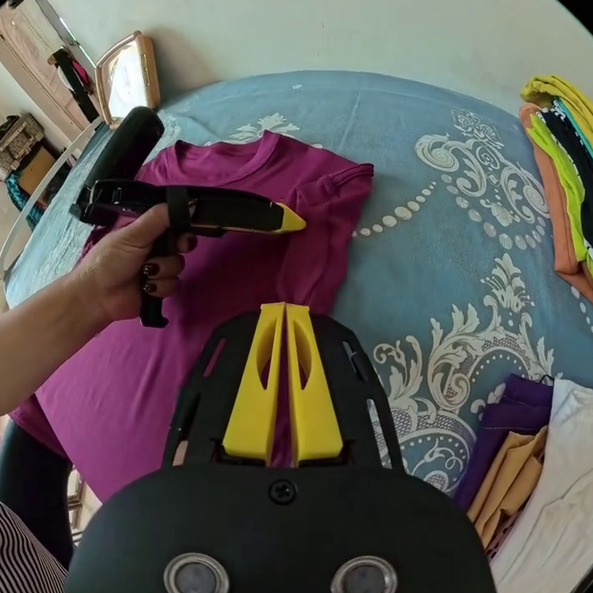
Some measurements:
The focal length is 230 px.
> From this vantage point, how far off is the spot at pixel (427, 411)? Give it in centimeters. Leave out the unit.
20.6
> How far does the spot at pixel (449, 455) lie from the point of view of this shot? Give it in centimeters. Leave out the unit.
18.2
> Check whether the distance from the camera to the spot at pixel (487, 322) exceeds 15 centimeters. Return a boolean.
true
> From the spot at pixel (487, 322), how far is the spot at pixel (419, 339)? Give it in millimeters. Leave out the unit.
94
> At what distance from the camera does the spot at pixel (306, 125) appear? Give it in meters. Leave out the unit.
0.432
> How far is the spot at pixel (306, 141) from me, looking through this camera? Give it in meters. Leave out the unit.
0.408
